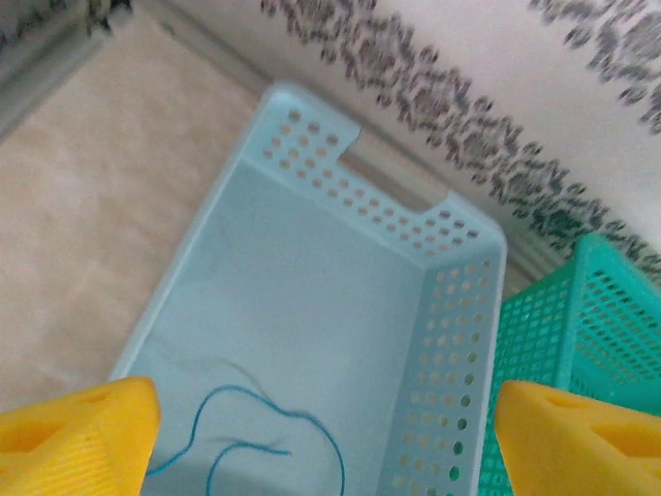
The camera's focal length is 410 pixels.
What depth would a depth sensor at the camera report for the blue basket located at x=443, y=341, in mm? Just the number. 312
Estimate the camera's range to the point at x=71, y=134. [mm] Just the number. 264
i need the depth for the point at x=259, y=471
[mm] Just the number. 258
